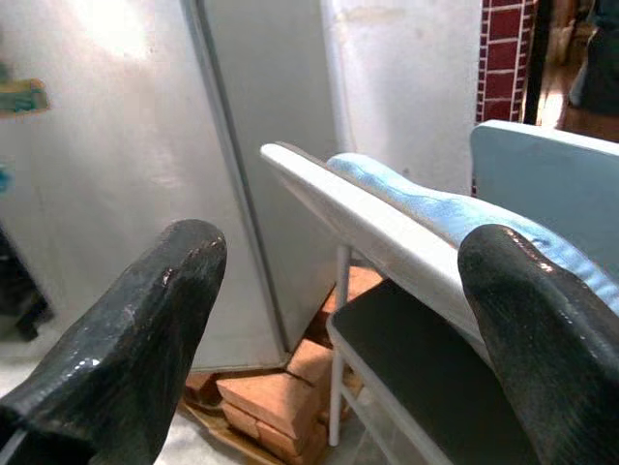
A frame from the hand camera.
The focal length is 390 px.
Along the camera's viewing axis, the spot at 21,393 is 52 millimetres out.
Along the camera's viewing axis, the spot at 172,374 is 71 millimetres out.
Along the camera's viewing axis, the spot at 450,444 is 453 millimetres out.
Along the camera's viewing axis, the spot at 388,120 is 901 millimetres out.
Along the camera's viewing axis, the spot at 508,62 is 706 millimetres out.
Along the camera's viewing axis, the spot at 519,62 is 696 millimetres out.
